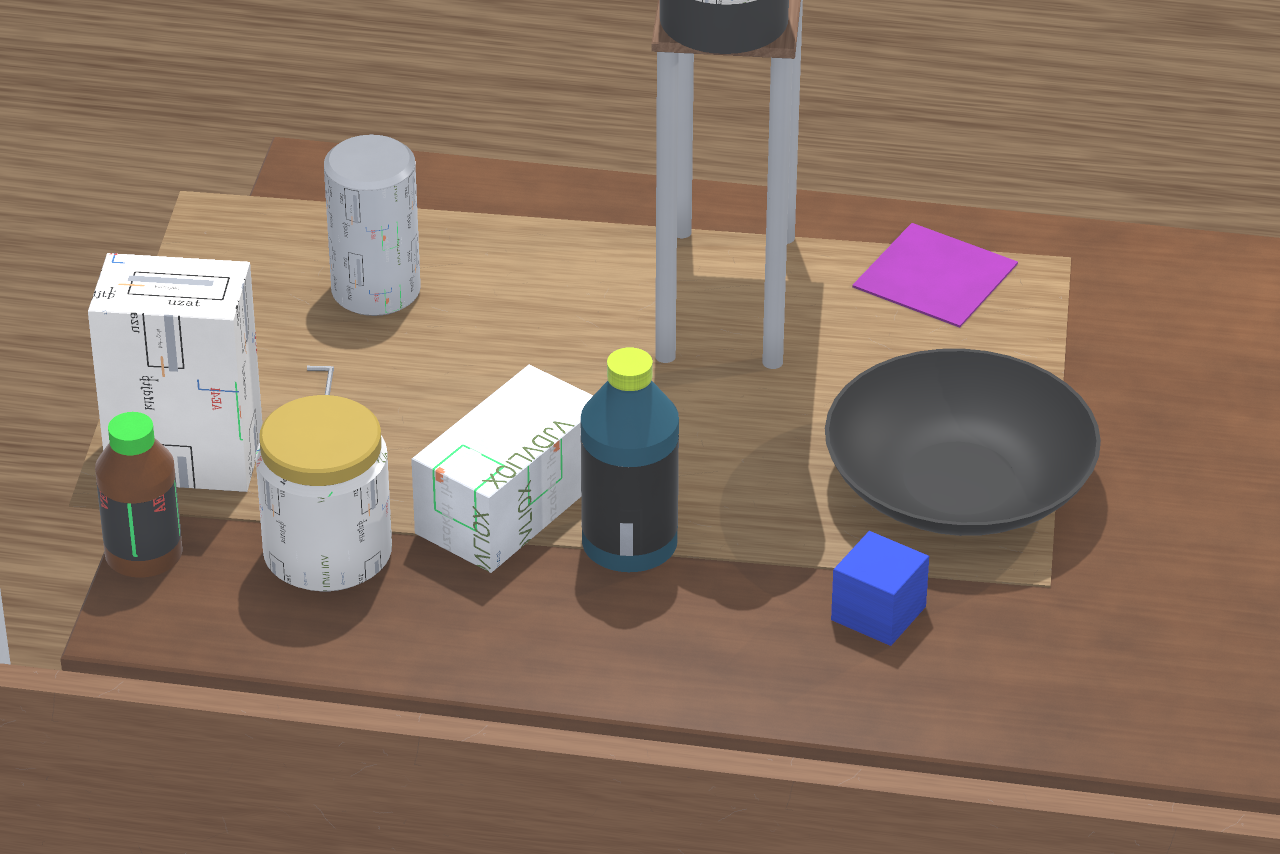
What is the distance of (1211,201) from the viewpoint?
4407 mm

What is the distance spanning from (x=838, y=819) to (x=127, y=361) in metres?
0.616

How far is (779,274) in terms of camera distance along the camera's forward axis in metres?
2.815

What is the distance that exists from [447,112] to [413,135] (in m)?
0.058

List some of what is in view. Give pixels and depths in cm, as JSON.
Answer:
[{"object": "bottle", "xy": [138, 499], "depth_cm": 265.3}, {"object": "hex key", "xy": [329, 376], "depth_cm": 285.7}]

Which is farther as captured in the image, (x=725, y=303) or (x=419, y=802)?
(x=725, y=303)

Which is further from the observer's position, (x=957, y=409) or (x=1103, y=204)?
(x=1103, y=204)

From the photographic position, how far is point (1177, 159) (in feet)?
14.658

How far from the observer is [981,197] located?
14.475 ft

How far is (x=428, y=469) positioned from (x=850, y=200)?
1.656ft

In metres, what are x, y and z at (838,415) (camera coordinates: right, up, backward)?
(0.139, 0.008, -2.771)

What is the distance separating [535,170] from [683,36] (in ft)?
1.325

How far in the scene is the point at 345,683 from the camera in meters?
2.618

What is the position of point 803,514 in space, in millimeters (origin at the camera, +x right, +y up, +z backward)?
(113, -61, -2747)

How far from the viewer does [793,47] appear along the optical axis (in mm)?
2679

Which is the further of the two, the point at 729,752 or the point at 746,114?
the point at 746,114

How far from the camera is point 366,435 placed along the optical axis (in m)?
2.641

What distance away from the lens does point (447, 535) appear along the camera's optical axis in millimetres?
2707
